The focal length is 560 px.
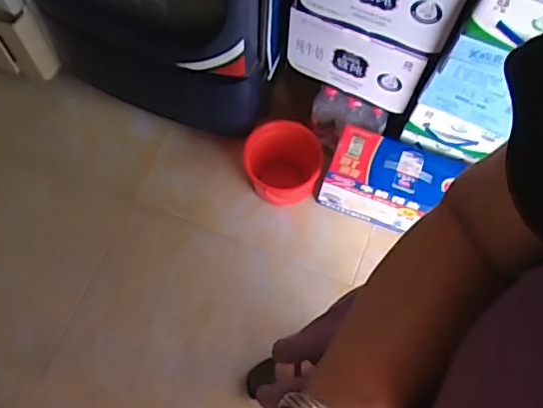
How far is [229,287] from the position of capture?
51.96 inches

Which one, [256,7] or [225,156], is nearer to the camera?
[256,7]

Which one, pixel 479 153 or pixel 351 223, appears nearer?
pixel 479 153

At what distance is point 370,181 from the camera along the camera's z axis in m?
1.25

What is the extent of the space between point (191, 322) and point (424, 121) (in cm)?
68.3

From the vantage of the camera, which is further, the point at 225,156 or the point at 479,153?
the point at 225,156

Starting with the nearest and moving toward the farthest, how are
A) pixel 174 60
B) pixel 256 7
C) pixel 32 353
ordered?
pixel 256 7 < pixel 174 60 < pixel 32 353

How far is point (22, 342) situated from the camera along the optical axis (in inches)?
50.52

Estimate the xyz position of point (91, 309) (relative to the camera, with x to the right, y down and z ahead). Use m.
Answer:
(-0.403, 0.236, 1.238)

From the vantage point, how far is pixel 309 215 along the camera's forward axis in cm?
137.8

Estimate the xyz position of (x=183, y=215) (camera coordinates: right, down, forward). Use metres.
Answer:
(-0.216, 0.028, 1.359)

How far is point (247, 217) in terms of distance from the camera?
4.486 ft

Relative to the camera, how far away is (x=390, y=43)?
107.0 centimetres

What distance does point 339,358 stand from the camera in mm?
302

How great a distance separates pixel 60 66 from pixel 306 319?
0.86 m

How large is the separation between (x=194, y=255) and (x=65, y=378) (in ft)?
1.27

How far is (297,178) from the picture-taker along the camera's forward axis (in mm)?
1399

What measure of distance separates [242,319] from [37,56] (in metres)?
0.80

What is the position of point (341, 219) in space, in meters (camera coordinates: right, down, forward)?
(0.172, 0.038, 1.376)

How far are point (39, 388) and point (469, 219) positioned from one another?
118.8cm

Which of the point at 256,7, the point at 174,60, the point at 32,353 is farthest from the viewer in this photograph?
the point at 32,353

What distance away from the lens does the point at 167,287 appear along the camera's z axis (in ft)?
4.29

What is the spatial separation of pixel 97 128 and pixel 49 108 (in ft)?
0.48
